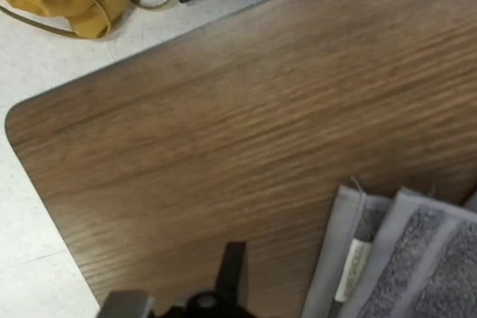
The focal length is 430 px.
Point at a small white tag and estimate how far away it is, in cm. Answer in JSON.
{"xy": [360, 247], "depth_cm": 24.1}
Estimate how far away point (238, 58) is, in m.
0.226
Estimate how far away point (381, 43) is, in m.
0.218
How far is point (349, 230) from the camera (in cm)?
24.0
